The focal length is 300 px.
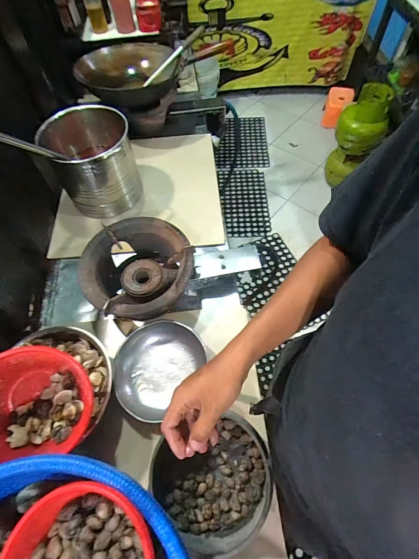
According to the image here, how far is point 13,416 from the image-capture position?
0.621 m

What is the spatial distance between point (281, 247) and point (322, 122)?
51.69 inches

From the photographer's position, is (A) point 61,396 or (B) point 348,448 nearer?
(B) point 348,448

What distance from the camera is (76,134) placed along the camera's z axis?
1001 millimetres

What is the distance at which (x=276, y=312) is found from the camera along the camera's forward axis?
377mm

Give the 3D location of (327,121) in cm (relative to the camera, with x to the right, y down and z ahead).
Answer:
(94.4, -126.2, 237.1)

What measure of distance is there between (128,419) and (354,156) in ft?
6.242

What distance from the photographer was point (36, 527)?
44.9cm

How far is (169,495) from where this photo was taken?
63.5 centimetres

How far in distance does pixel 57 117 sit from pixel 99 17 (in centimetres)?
91.8

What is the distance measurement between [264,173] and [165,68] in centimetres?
113.7

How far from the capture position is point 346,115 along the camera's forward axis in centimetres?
167.6

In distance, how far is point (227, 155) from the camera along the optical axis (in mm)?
2142

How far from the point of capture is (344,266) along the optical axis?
1.221 feet

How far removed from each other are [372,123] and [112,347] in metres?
1.755

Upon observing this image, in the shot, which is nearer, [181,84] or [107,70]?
[107,70]

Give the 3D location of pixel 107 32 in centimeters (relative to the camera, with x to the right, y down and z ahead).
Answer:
(-51.7, -125.2, 150.2)

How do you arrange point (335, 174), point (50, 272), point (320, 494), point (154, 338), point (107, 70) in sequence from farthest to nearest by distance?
1. point (335, 174)
2. point (107, 70)
3. point (50, 272)
4. point (154, 338)
5. point (320, 494)

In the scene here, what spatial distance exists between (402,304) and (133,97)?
3.956 ft

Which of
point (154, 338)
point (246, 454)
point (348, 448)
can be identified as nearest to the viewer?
point (348, 448)

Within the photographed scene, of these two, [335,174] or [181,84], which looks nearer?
[181,84]

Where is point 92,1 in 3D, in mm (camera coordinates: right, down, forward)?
(-548, -1302, 1390)

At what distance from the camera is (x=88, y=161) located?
2.895 feet
